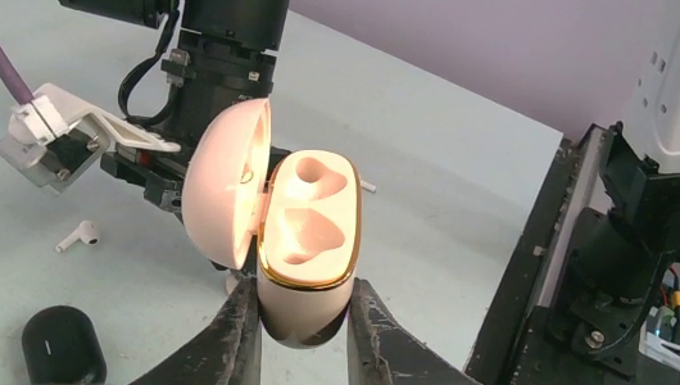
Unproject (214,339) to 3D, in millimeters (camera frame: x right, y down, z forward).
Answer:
(-23, 27, 98)

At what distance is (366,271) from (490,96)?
43.4 centimetres

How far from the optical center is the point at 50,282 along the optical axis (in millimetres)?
358

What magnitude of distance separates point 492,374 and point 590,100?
459 millimetres

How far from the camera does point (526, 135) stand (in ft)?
2.235

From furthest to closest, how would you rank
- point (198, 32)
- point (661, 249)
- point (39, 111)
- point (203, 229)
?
point (661, 249) > point (198, 32) > point (39, 111) > point (203, 229)

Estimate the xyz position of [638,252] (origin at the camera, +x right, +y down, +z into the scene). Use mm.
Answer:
(229, 46, 428)

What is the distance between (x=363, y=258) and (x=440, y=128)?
0.822ft

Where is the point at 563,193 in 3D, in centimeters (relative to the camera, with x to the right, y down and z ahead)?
(24.1, 0.1, 60.4)

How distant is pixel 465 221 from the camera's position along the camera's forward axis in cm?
51.9

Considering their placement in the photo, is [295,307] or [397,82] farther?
[397,82]

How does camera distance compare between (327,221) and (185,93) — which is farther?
(185,93)

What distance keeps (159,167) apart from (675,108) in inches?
12.25

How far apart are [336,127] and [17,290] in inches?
13.65

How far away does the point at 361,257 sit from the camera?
44.9 centimetres

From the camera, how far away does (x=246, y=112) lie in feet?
0.412

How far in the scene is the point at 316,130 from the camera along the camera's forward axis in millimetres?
578

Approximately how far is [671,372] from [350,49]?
0.520 metres

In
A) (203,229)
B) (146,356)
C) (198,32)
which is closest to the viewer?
(203,229)

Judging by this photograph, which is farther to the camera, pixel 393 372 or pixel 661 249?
pixel 661 249

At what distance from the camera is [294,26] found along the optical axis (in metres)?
0.766

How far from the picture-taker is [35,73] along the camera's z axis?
1.772 ft

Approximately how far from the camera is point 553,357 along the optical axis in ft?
1.349
